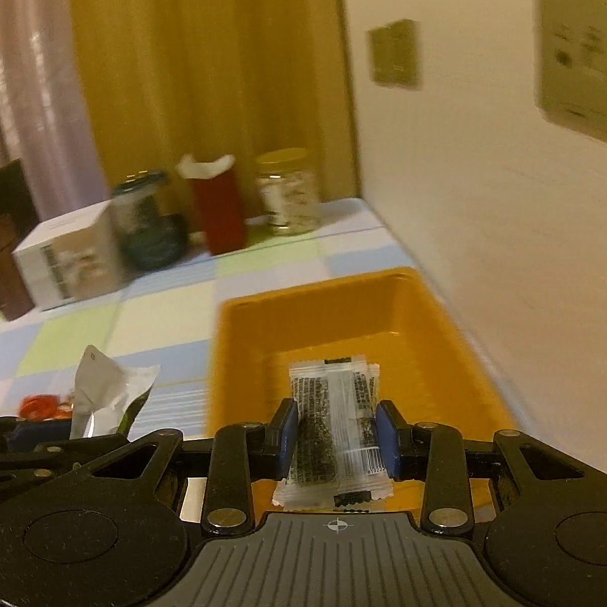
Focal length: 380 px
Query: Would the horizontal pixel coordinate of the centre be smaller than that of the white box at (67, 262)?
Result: no
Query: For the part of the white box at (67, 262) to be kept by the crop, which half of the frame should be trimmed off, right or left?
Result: right
